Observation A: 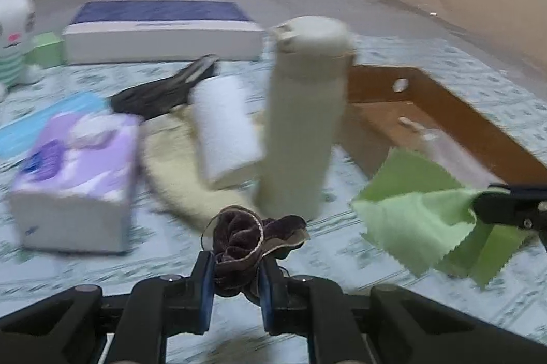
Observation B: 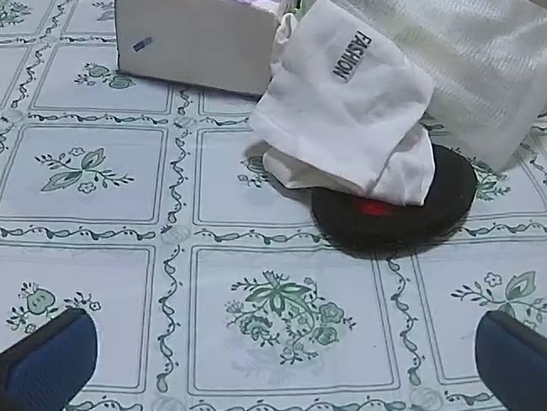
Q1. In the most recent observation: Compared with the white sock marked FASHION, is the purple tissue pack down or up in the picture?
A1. Up.

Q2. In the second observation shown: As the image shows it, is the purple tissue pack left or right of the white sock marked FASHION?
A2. Left.

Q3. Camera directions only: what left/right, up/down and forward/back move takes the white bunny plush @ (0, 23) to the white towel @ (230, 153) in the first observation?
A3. 0.329m right, 0.192m down, 0.096m back.

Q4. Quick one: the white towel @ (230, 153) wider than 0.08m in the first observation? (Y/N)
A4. N.

